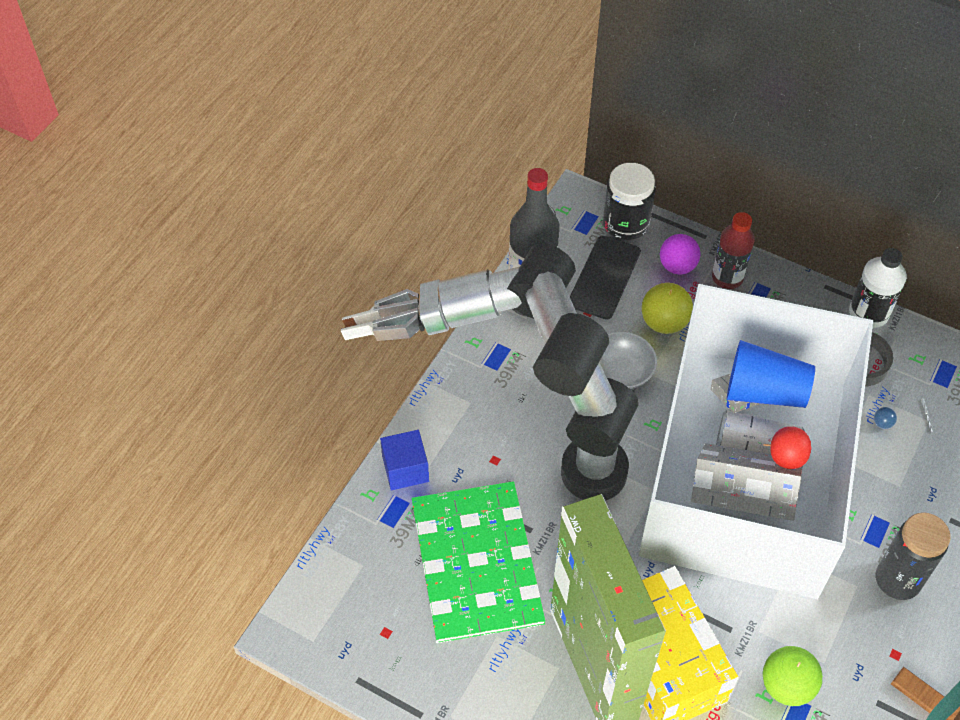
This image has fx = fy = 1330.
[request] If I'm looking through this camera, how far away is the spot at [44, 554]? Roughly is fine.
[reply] 2.7 m.
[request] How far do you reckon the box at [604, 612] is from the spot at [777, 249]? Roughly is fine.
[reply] 1.0 m.
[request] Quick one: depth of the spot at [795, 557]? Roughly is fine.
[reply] 1.8 m.
